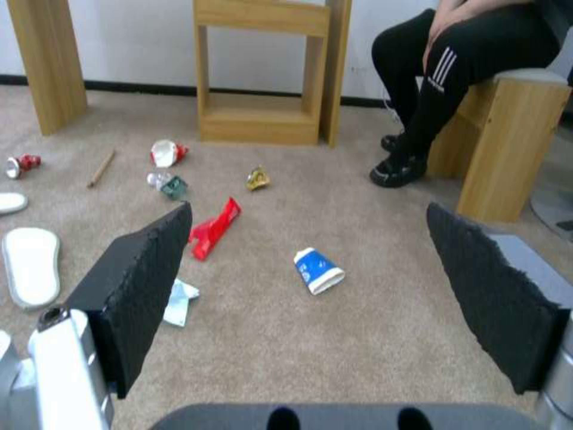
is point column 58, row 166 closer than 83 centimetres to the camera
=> no
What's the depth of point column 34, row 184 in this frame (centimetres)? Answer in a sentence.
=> Relative to the camera, point column 34, row 184 sits at a depth of 98.6 centimetres.
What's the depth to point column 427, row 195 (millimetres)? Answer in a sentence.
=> The range from the camera to point column 427, row 195 is 1187 millimetres.
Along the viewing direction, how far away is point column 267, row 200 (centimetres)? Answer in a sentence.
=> Point column 267, row 200 appears at a camera distance of 104.3 centimetres.
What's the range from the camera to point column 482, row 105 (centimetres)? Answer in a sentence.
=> Measured from the camera, point column 482, row 105 is 97.4 centimetres away.
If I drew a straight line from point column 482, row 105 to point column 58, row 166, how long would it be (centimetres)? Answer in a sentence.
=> Point column 482, row 105 and point column 58, row 166 are 155.3 centimetres apart.
